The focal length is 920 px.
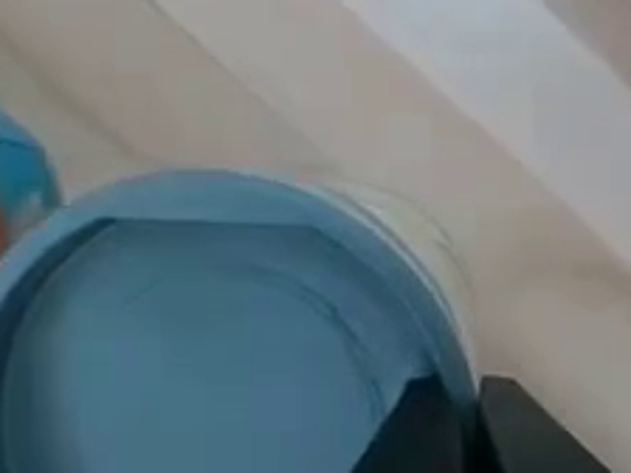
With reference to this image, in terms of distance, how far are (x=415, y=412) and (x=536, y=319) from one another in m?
0.226

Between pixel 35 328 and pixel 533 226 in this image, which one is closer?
pixel 35 328

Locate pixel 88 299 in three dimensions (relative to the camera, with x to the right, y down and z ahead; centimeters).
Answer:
(-3.0, 0.8, 12.1)

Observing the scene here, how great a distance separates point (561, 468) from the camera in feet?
0.259

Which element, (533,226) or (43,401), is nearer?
(43,401)

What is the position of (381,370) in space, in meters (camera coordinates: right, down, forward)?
(0.008, 0.017, 0.115)

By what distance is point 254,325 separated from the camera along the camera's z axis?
0.118 meters

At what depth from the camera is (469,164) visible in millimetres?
312

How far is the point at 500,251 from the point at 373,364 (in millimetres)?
204

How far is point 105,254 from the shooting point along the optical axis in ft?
0.395

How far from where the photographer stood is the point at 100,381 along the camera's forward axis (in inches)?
4.80

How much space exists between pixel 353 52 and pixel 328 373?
215 millimetres

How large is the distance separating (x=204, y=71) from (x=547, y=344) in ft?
0.498

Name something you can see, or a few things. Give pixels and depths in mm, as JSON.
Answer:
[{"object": "blue-topped can", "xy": [187, 418], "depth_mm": 121}]

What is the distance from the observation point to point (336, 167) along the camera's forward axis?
1.042 feet

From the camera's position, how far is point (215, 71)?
32.2cm

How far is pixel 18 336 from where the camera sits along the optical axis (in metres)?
0.123
